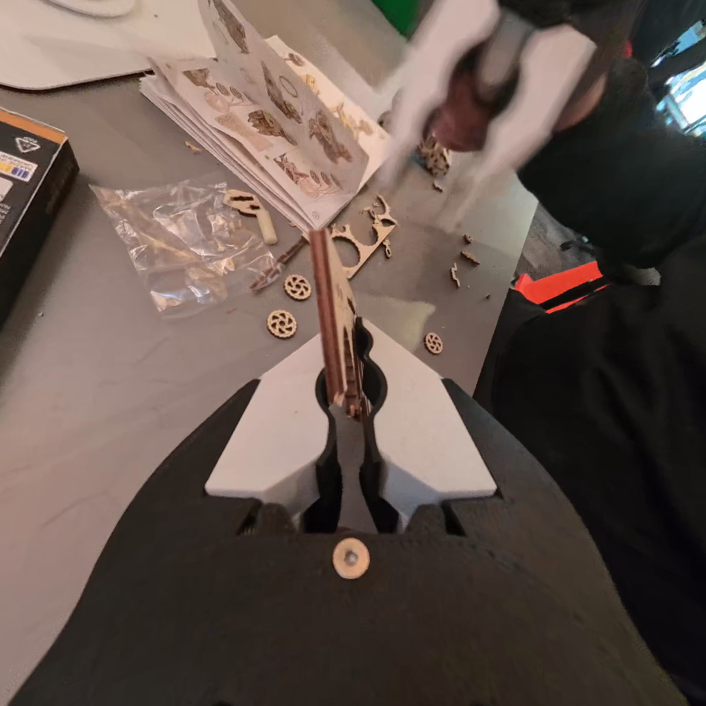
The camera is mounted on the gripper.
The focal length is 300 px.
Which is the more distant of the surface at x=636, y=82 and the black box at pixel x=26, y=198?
the surface at x=636, y=82
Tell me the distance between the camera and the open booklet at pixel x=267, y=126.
10.1 in
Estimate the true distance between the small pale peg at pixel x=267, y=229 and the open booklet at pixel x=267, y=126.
4.0 in
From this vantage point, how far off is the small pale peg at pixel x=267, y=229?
9.1 in
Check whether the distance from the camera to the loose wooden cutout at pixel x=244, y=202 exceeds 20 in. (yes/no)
no
